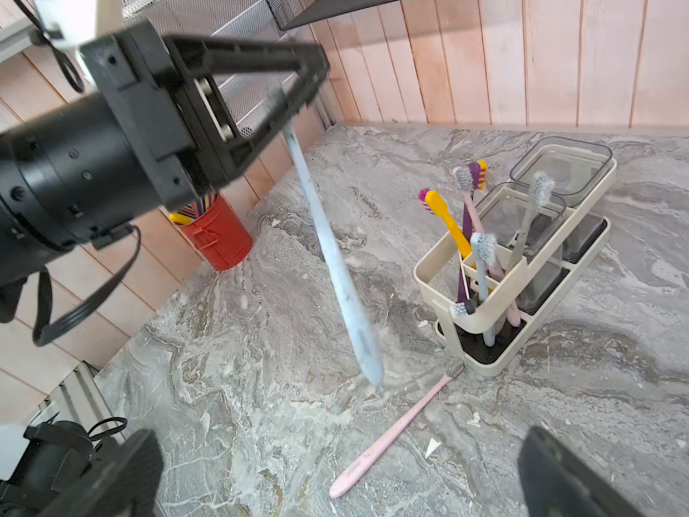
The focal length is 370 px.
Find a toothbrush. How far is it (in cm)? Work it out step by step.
Position in the image: (350, 476)
Edge pixels: (330, 496), (462, 364)
Apparent size = √((462 − 330)² + (496 − 364)²) = 187 px
Physical size ≈ 18.7 cm
Depth = focal length × physical size / apparent size = 370 × 18.7 / 187 = 37.0 cm
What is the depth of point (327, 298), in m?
0.564
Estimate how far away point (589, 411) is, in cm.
33.9
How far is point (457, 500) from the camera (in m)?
0.336
